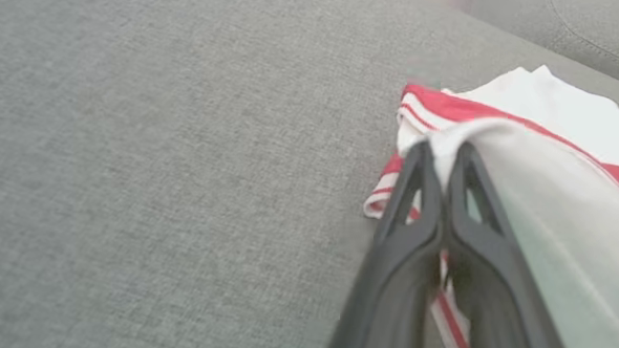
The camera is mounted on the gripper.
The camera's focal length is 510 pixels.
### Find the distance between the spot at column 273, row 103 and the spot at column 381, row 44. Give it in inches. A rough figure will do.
about 4 inches

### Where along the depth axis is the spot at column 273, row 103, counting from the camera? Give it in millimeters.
about 245 millimeters

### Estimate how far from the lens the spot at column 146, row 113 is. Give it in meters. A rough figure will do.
about 0.23 meters

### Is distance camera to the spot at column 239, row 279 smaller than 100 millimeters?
no

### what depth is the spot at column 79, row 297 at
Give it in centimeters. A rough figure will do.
about 18 centimeters

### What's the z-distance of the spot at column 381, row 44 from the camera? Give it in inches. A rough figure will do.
about 12 inches

